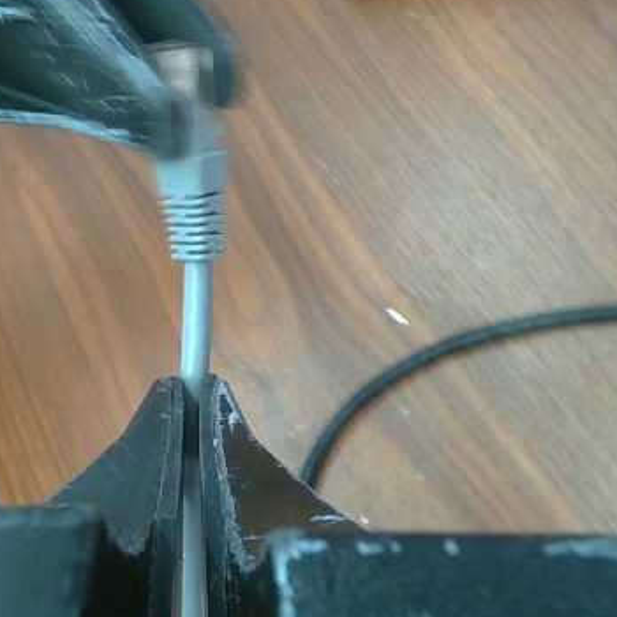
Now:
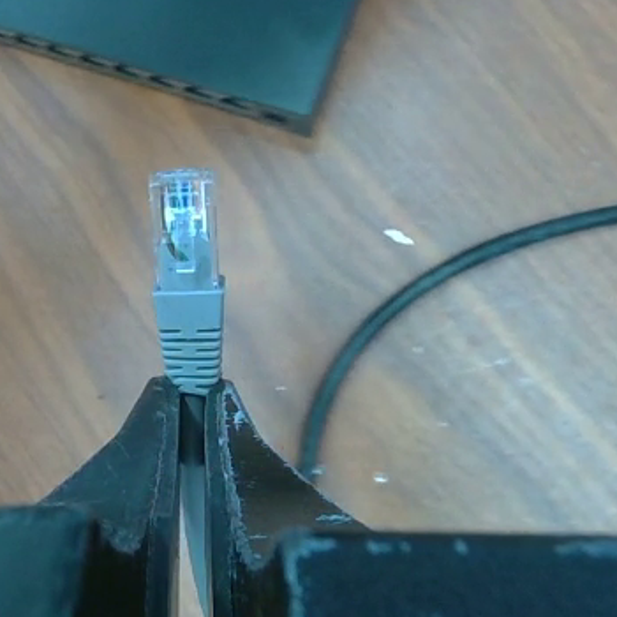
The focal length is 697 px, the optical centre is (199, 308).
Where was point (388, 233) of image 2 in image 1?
[389, 313]
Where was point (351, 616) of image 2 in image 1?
on the gripper
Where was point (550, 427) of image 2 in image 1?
[516, 490]
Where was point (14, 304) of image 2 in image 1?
[105, 352]
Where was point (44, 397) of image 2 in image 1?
[115, 426]
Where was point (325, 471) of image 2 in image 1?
hidden
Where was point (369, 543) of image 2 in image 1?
on the gripper
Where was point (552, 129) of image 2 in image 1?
[533, 234]
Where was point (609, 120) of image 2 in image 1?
[582, 228]
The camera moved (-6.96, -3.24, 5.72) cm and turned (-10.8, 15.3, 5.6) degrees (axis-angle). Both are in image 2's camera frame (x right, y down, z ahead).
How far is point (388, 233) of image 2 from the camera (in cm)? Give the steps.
In image 1: (389, 313)
Lens distortion: small
Corrected for the turn = (389, 313) rotated by (10.8, -15.3, -5.6) degrees = (193, 172)
Parallax in x = 193 - 388 = -195 px
Pixels from centre = 193 - 199 = -6 px
Depth = (focal length * move right - pixels from centre * move ahead) / parallax = (697 * (-6.96) - (-6) * 5.72) / (-195) = (-4851.12 - (-34.32)) / (-195) = -4816.8 / (-195) = 24.7 cm
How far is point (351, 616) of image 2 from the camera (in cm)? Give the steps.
In image 1: it moves with the camera, so can't triangulate
Estimated depth ≈ 3.2 cm
